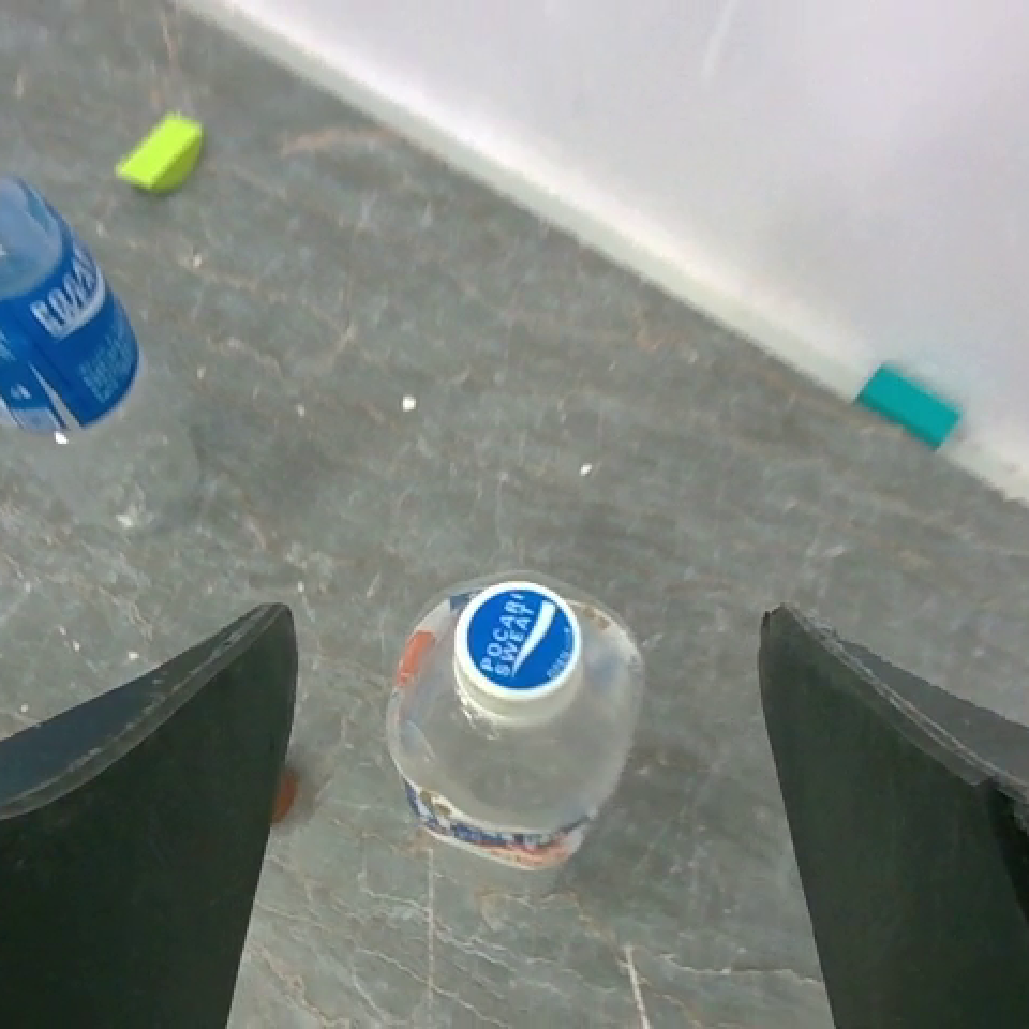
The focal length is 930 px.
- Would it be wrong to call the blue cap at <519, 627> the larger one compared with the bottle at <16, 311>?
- Yes.
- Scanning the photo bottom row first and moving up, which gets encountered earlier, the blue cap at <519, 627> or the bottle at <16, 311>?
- The blue cap.
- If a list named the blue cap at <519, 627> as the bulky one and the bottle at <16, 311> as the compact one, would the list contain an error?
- Yes.
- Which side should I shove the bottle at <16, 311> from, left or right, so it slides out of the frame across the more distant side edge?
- Left.
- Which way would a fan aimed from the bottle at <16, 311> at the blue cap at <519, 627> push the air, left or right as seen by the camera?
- Right.
